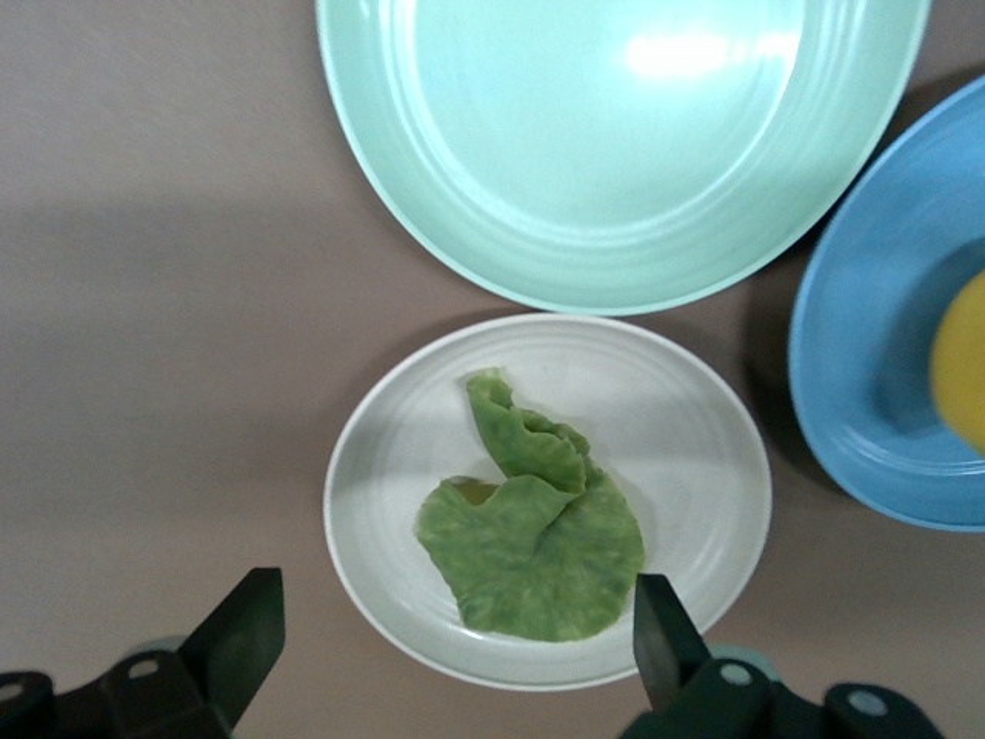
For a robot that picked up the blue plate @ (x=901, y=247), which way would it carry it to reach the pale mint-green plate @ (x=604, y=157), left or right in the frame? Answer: Left
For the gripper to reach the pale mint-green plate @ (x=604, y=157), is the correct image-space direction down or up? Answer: Up
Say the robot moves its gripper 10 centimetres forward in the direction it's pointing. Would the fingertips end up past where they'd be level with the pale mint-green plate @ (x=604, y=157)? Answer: Yes
